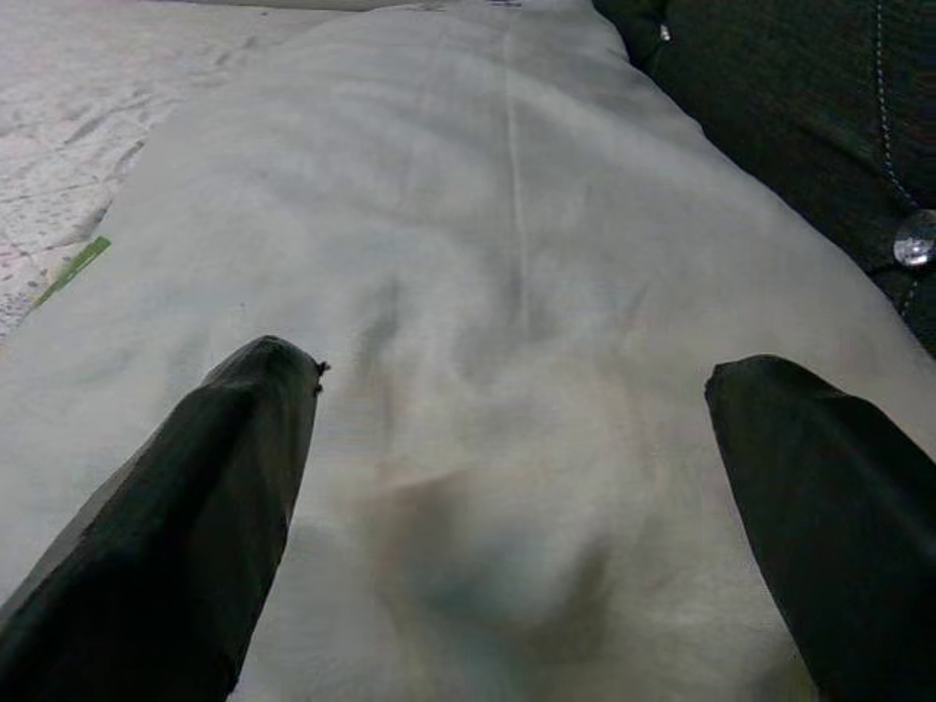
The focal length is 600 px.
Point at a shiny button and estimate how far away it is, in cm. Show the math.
Location: (914, 244)
Edges: (914, 214), (914, 268)
Size in pixels = 268 - 214 = 54 px
Physical size ≈ 1.7 cm
Depth = focal length * physical size / size in pixels = 600 * 1.7 / 54 = 18.9 cm
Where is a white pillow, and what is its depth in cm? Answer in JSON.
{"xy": [449, 198], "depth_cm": 18.2}
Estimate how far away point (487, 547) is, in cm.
11.4
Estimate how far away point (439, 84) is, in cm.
24.4
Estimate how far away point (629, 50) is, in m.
0.43
